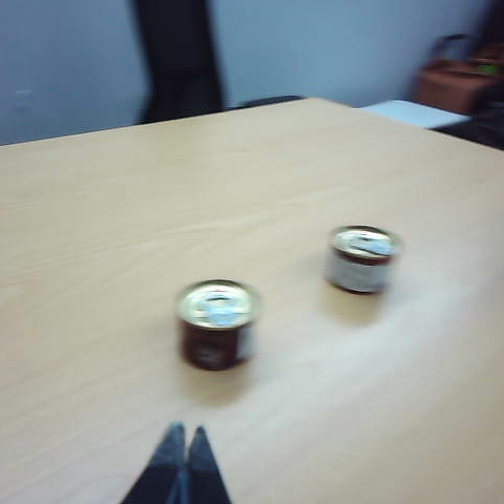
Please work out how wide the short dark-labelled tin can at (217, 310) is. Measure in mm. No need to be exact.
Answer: 47 mm
